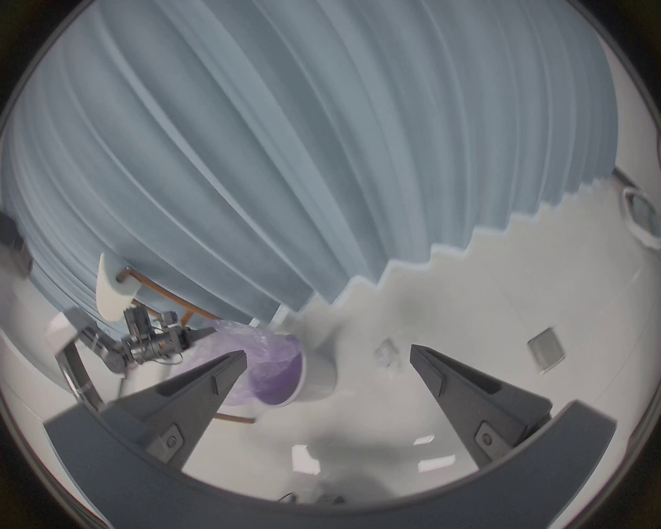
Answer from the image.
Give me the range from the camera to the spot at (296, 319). 83.0 cm
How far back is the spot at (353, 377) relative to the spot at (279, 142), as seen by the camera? 19.5 cm
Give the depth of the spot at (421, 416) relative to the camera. 38.8 cm
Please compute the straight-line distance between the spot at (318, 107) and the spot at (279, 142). 11.9 cm
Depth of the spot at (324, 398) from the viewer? 55.4 cm
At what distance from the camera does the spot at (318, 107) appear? 31.4 cm
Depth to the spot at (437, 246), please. 66.0 cm
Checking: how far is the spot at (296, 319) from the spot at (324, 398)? 38.0 cm
